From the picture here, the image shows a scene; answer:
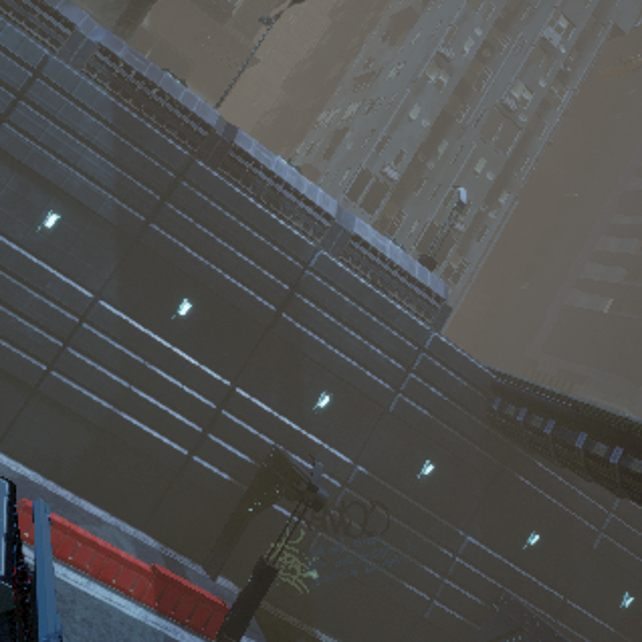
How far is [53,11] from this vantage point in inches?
758

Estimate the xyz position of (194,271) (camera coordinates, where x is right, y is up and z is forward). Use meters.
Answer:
(-4.55, 1.81, 22.80)

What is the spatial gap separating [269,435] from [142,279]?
7.56 m

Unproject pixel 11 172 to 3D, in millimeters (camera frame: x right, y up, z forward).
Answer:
(-10251, 4831, 19535)

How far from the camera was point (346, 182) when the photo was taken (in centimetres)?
4043

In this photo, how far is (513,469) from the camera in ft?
100

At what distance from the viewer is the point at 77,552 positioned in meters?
17.9

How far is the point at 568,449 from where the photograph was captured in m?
26.1

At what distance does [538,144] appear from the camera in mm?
48209

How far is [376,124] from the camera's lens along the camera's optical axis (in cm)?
4155

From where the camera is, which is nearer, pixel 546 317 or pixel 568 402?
pixel 568 402

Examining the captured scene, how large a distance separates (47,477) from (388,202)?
2895cm

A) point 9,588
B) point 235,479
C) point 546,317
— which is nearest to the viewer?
point 9,588

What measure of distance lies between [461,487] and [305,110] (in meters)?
36.2

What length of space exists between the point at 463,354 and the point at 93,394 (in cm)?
1482

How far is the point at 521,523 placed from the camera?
103 ft

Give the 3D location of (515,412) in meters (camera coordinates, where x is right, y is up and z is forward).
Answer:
(7.11, -3.13, 27.81)

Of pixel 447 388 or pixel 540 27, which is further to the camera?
pixel 540 27

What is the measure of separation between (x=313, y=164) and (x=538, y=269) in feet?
82.4

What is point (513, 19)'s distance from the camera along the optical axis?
45.6 metres

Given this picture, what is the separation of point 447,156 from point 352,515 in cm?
2677

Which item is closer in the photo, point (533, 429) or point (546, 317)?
point (533, 429)

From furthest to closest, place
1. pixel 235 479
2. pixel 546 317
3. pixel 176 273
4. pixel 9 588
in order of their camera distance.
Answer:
pixel 546 317, pixel 235 479, pixel 176 273, pixel 9 588
